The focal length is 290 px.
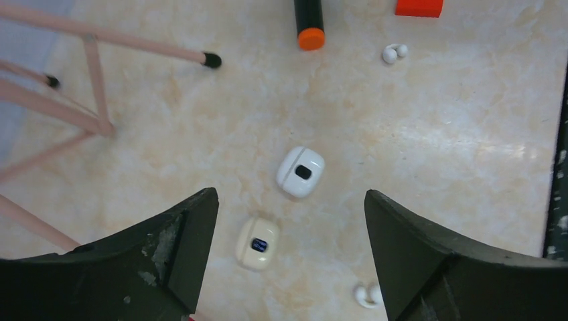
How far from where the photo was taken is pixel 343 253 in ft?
1.000

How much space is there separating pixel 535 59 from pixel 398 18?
0.151 metres

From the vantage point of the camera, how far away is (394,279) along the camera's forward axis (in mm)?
105

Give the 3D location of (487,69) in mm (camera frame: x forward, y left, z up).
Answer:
(312, -216, 100)

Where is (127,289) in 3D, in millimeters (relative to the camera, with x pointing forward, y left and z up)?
(70, 40, -32)

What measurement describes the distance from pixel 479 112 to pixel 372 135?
114mm

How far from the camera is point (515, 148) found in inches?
11.38

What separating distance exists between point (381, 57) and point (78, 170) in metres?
0.438

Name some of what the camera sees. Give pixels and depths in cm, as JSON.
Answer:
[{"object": "white case", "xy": [300, 171], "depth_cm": 31.0}, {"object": "cream case", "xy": [258, 244], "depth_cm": 30.3}]

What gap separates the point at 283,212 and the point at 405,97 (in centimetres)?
18.9

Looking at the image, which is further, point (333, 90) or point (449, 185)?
point (333, 90)

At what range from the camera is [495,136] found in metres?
0.296

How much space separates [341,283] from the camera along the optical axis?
299 millimetres

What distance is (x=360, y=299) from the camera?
0.290 meters

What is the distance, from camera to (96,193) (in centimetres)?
39.3

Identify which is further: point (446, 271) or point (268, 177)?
point (268, 177)

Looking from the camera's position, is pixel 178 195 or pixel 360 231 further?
pixel 178 195

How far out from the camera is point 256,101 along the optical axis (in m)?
0.368
